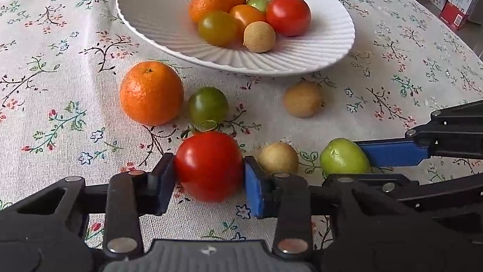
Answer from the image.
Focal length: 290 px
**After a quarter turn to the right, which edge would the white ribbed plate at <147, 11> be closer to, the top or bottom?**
top

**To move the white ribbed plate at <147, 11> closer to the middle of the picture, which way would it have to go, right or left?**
right

